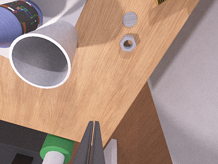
Out of the bottle located at (12, 22) and the coin located at (129, 19), the one further from the camera is the coin.
Of the point at (65, 98) and the cup located at (45, 54), the more remote from the camera is the point at (65, 98).
distance from the coin located at (129, 19) to the bottle located at (12, 22) is roughly 17.5 cm
